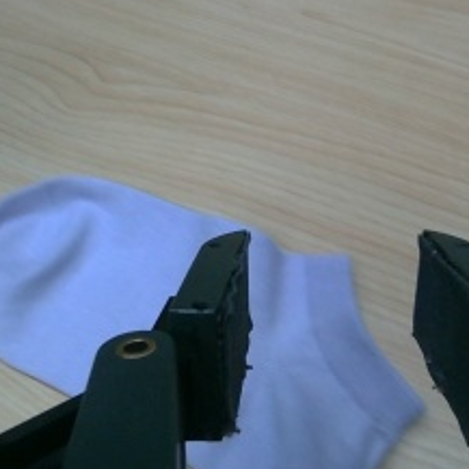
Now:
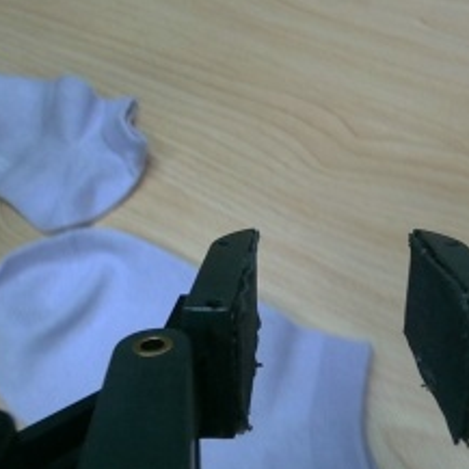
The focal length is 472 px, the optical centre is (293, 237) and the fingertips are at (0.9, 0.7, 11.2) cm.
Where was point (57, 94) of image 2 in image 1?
out of view
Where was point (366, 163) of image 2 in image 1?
[107, 103]
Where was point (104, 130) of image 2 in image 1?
out of view
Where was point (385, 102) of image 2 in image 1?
[136, 51]
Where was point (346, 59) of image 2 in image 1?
[110, 15]
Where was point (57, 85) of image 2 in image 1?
out of view
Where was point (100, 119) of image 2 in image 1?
out of view
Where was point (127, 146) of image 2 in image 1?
out of view
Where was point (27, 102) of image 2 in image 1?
out of view
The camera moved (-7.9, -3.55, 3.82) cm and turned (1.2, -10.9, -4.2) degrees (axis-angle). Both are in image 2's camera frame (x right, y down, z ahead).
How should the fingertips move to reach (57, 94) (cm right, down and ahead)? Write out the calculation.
In image 1: out of view, so can't triangulate
Depth ≈ 26.8 cm
Right of the camera = (x − centre x) × depth ÷ focal length = (57 − 293) × 26.8 ÷ 472 = -13.4 cm
Down from the camera = (y − centre y) × depth ÷ focal length = (94 − 237) × 26.8 ÷ 472 = -8.1 cm
From the fingertips = (right, down, depth) − fingertips = (-13.4, -8.1, 26.8) − (0.9, 0.7, 11.2) = (-14.3, -8.8, 15.6) cm
Would the fingertips close on that exact spot? no
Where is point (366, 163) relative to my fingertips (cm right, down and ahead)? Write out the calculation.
In image 1: (107, 103)
Lens distortion: small
Corrected for the turn = (107, 103) rotated by (-1.2, 10.9, 4.2) degrees = (214, 111)
Shift in x = 214 − 366 = -152 px
Pixels from centre = 214 − 293 = -79 px
Depth = (focal length × move right − pixels from centre × move ahead) ÷ shift = (472 × (-7.9) − (-79) × 3.82) ÷ (-152) = (-3728.8 − (-301.78)) ÷ (-152) = -3427.02 ÷ (-152) = 22.5 cm
Right of the camera = (x − centre x) × depth ÷ focal length = (366 − 293) × 22.5 ÷ 472 = 3.5 cm
Down from the camera = (y − centre y) × depth ÷ focal length = (163 − 237) × 22.5 ÷ 472 = -3.5 cm
From the fingertips = (right, down, depth) − fingertips = (3.5, -3.5, 22.5) − (0.9, 0.7, 11.2) = (2.6, -4.2, 11.3) cm
Would the fingertips close on that exact spot? no
